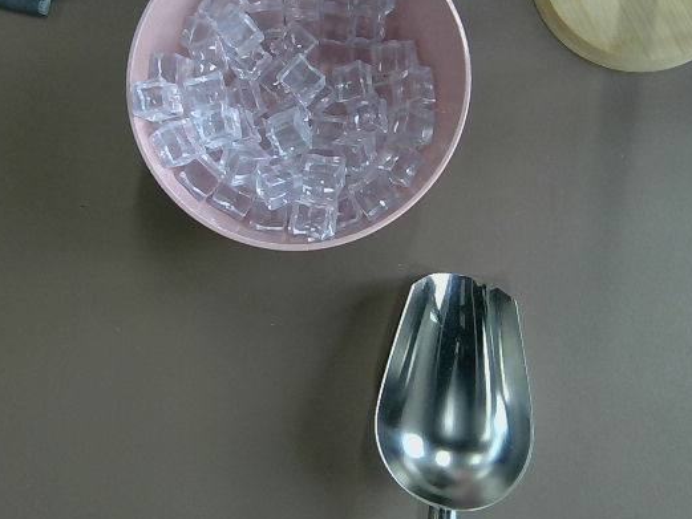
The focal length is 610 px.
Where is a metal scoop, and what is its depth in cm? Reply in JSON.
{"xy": [454, 422], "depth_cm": 39.8}
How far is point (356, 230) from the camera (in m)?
0.353
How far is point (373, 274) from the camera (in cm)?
43.6
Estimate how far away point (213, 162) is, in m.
0.378
